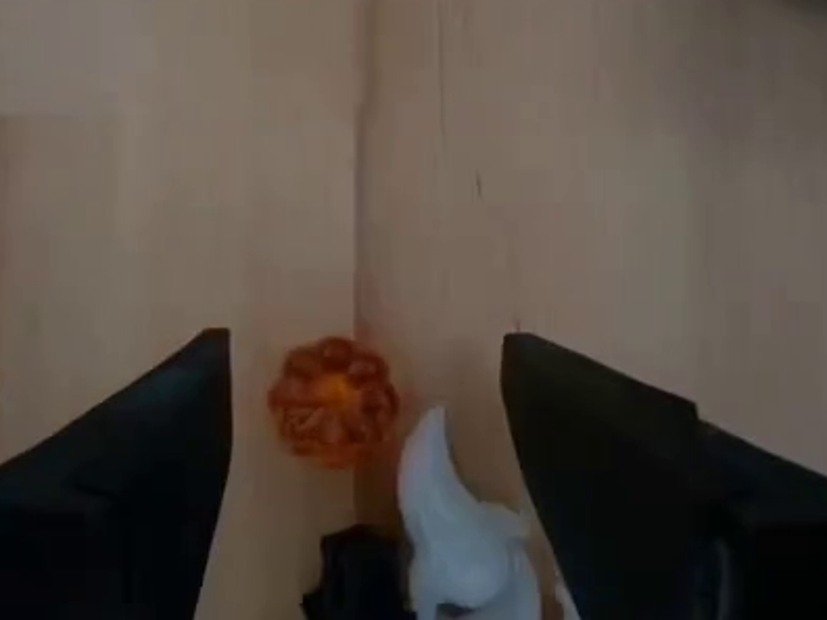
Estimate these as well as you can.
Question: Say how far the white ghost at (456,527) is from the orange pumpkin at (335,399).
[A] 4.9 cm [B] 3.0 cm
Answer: [B]

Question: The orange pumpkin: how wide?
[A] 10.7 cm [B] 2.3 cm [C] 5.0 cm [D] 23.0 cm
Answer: [B]

